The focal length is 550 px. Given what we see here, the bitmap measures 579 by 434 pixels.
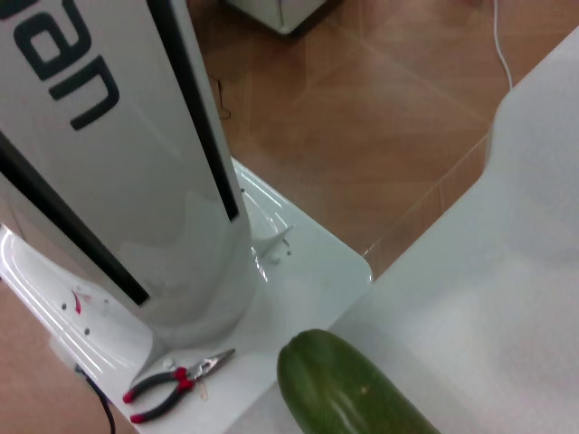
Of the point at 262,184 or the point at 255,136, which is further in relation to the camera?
the point at 255,136

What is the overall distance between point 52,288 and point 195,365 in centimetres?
24.6

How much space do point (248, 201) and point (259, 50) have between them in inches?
22.22

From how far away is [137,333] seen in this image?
747mm

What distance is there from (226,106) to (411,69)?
1.350 feet

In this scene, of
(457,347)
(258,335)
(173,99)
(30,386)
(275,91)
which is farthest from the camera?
(275,91)

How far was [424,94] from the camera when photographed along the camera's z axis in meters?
1.17

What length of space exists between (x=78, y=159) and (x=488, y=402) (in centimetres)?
34.5

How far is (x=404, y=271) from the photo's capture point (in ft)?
1.04

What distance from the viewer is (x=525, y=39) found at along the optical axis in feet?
4.04

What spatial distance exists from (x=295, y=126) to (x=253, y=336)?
54.3cm

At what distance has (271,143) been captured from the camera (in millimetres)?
1135

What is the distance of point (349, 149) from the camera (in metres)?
1.12

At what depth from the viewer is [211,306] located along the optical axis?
2.309ft

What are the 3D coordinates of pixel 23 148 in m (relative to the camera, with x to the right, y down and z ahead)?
(-0.197, -0.051, 0.399)

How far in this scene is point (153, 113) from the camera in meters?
0.47

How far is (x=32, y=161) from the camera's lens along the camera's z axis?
411 millimetres

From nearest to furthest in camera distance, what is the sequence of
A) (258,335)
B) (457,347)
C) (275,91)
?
(457,347), (258,335), (275,91)

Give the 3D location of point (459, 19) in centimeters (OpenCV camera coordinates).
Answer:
(37.4, -45.7, 126.4)

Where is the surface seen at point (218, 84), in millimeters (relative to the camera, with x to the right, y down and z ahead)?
(-168, -294, 1198)

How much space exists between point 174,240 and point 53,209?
5.81 inches

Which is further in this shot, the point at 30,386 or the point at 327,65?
the point at 327,65

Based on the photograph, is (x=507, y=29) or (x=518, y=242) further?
(x=507, y=29)
